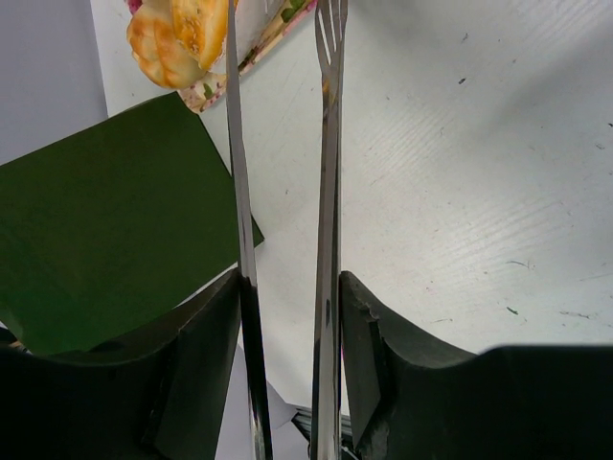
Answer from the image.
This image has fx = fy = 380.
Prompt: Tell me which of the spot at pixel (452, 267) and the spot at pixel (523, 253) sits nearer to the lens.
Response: Closer: the spot at pixel (523, 253)

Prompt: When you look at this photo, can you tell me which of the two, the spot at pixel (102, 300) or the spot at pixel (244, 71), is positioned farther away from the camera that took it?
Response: My answer is the spot at pixel (102, 300).

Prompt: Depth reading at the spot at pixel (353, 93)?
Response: Around 26.2 centimetres.

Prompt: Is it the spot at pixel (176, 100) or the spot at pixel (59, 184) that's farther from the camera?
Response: The spot at pixel (176, 100) is more distant.

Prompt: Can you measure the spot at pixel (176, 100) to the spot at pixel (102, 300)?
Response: Close to 23.1 centimetres.

